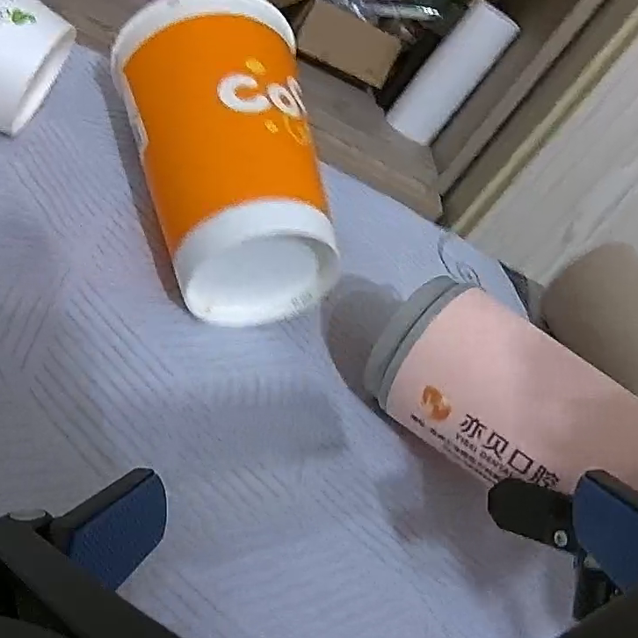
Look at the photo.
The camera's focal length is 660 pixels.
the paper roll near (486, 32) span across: 0.06 m
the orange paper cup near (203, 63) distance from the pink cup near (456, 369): 0.15 m
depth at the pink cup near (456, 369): 0.23 m
